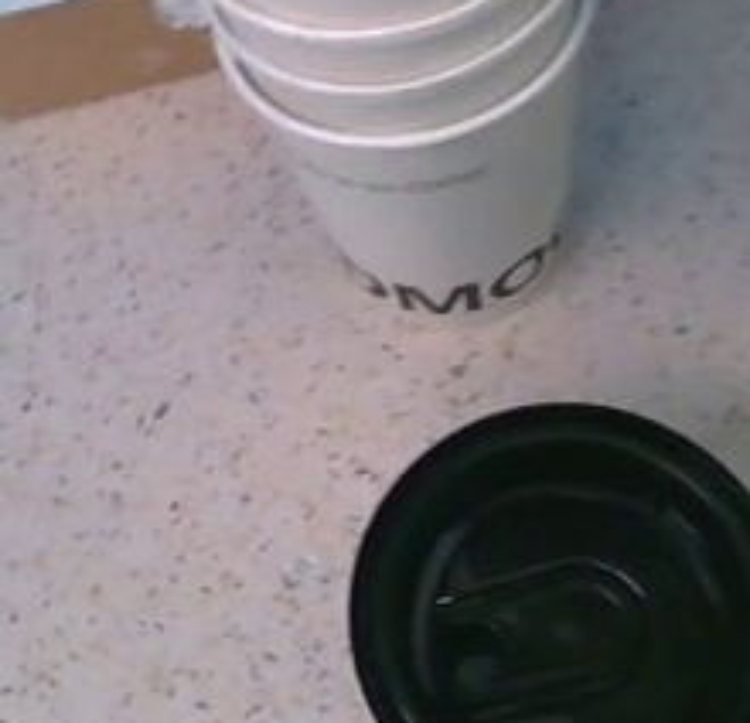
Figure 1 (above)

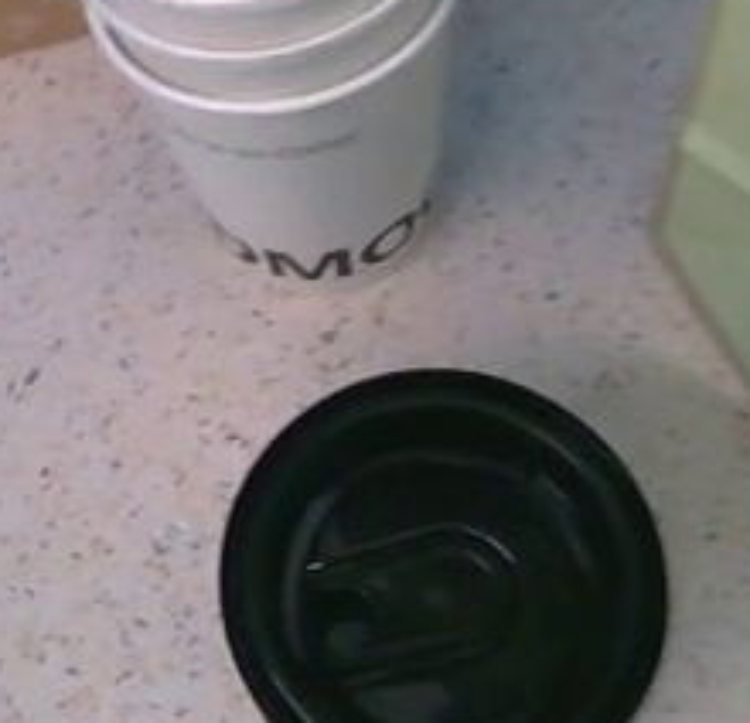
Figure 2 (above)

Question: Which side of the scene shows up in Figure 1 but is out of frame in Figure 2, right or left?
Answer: left

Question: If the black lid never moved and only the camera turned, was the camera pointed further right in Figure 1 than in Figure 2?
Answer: no

